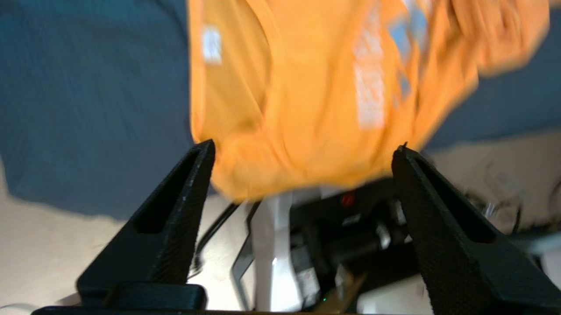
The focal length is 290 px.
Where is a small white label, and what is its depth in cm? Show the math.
Location: (211, 34)
Endpoints: (211, 26), (212, 63)
Size in the image = sqrt((212 - 211)**2 + (63 - 26)**2) = 37 px
True size ~ 3.0 cm
Distance from the camera = focal length * true size / size in the image = 290 * 3.0 / 37 = 23.5 cm
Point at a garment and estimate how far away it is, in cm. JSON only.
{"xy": [331, 79], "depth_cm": 26.5}
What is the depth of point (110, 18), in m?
0.229
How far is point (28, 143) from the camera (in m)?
0.239
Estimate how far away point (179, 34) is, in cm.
23.4
